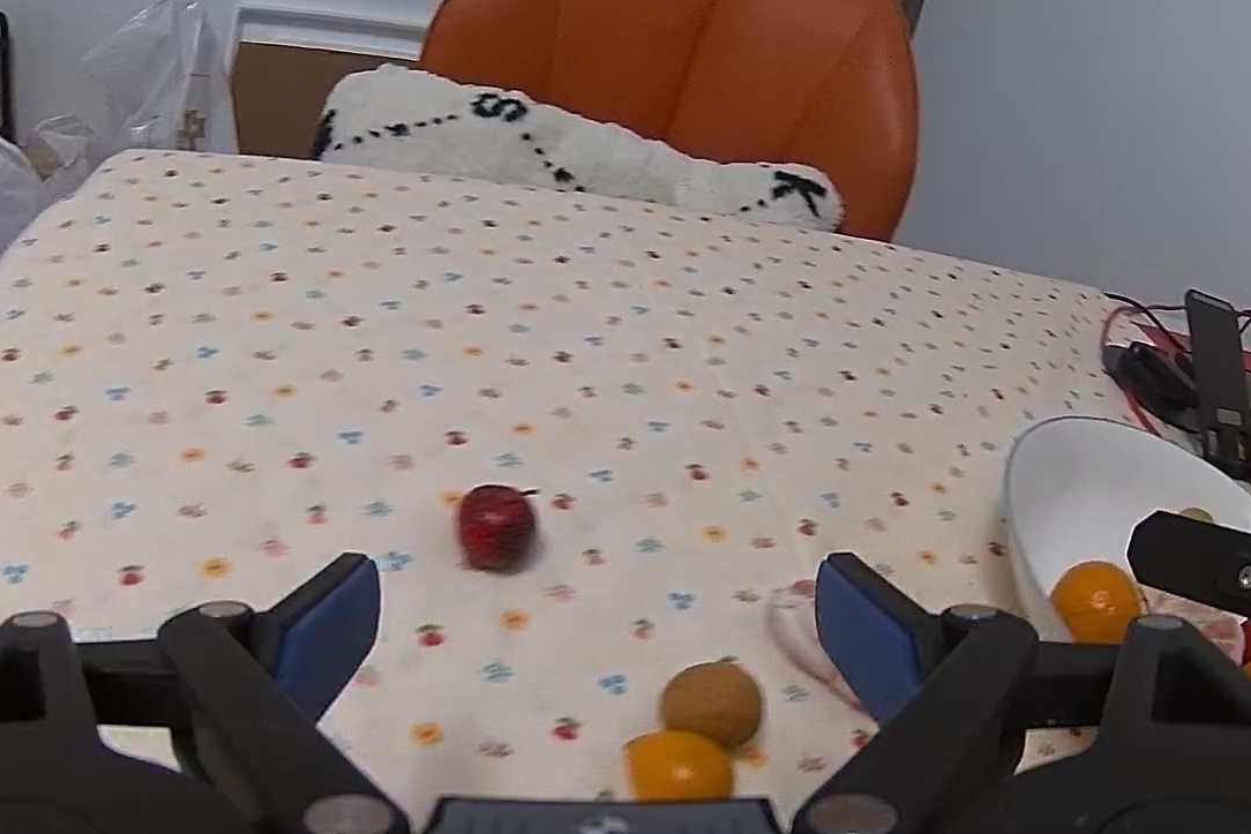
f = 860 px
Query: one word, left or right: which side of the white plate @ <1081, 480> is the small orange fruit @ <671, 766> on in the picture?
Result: left
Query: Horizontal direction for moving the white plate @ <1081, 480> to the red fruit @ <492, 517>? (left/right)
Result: left
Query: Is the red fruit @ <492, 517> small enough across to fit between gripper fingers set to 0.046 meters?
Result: yes
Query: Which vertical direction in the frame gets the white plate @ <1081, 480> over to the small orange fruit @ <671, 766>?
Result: down
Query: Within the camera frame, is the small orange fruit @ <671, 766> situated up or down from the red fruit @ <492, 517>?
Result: down
